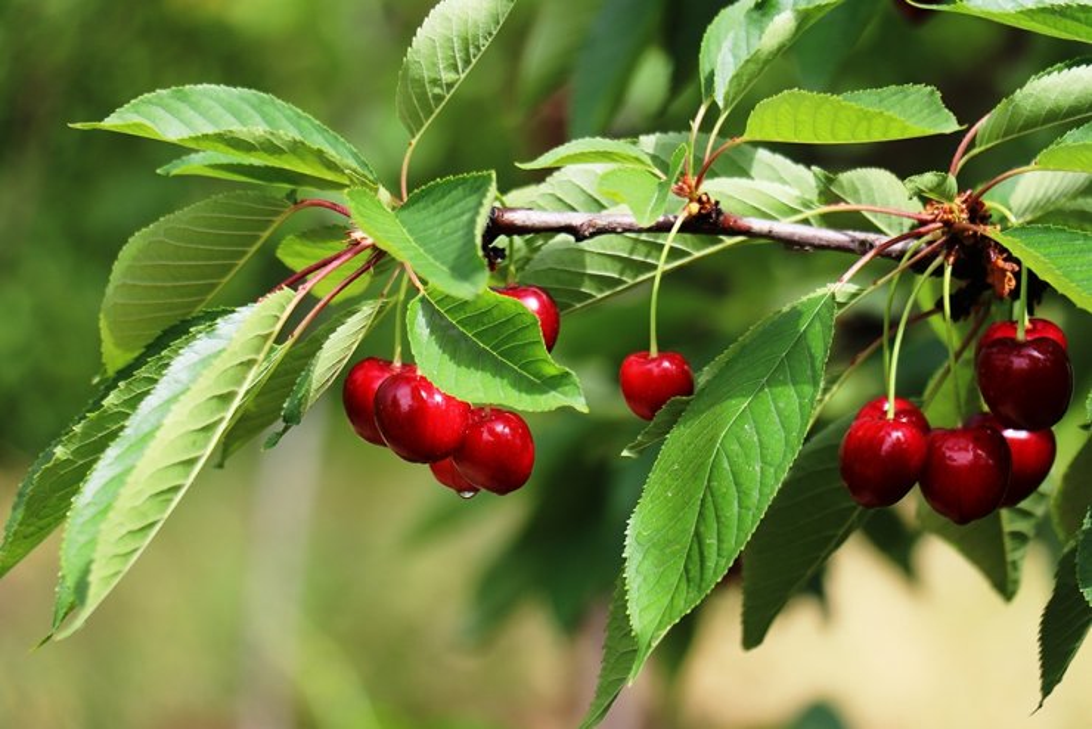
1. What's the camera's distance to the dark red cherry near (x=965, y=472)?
roughly 50.3 cm
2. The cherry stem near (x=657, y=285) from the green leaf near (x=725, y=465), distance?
roughly 8.2 cm
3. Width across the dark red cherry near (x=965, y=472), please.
roughly 2.4 cm
